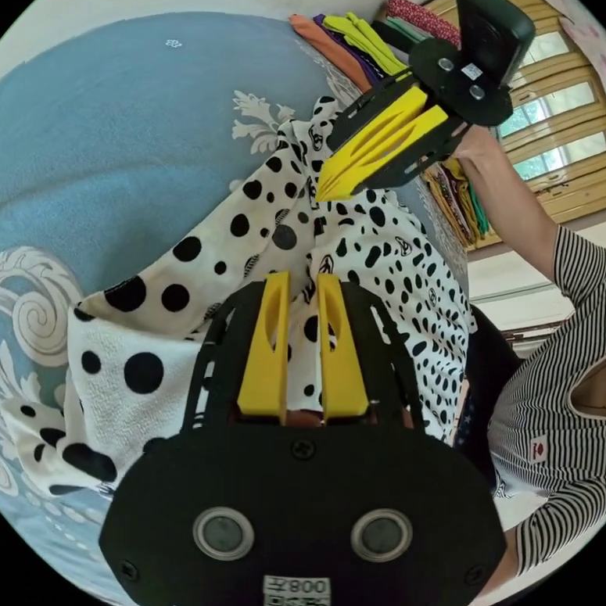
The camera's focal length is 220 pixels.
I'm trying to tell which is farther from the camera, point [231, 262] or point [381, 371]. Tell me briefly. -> Probably point [231, 262].
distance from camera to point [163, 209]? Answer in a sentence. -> I'd say 5.6 inches.
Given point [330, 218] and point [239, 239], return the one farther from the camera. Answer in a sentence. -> Point [330, 218] lies farther out.
